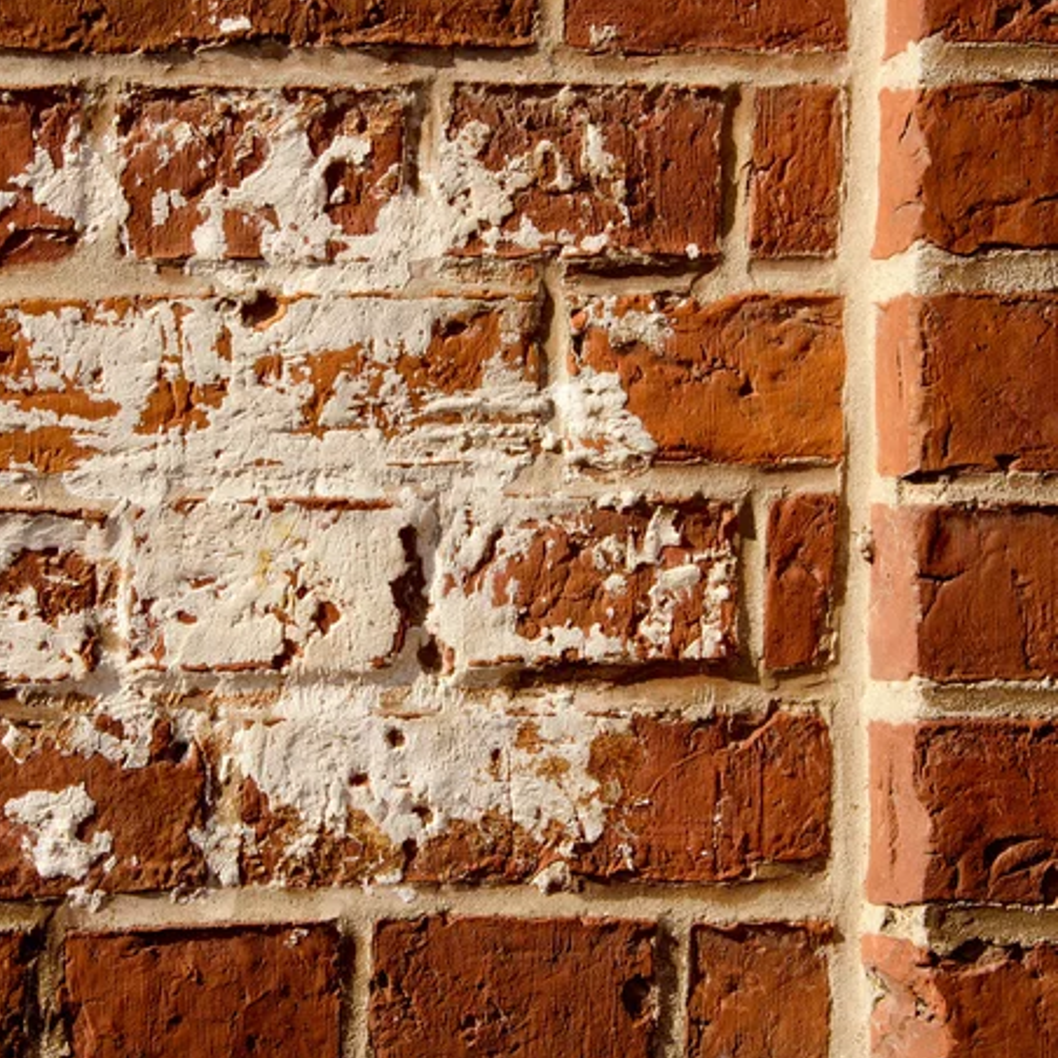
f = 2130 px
For this image, determine the depth of the weathered brick at pixel (509, 794).
Answer: 77.6 cm
Please tell me the depth of the spot at (113, 317) as seen from the camera.
Answer: 77.3 cm
Give me the depth of the spot at (176, 745).
Answer: 77.1 cm
camera to the spot at (333, 656) distance pls
Answer: 77.3 cm
What is the Euclidean distance between the weathered brick at pixel (509, 794) and the spot at (176, 745)?
Answer: 12.2 cm
How far does the spot at (747, 153) lie from the point of view of this shot?
Answer: 78.5 cm
How far is it from the spot at (747, 153) over to the spot at (113, 317)?
Answer: 24.1 cm
